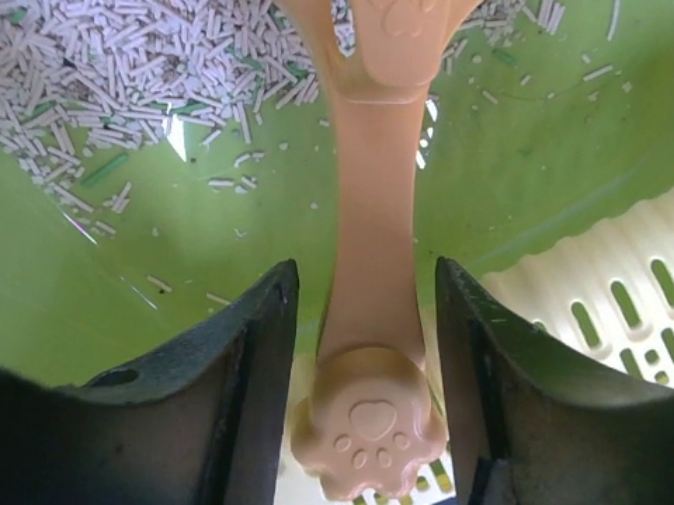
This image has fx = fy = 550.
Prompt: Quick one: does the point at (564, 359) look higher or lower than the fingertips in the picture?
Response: Lower

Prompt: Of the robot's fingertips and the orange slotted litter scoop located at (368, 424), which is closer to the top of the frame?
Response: The robot's fingertips

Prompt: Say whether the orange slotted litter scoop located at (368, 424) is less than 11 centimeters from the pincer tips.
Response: Yes

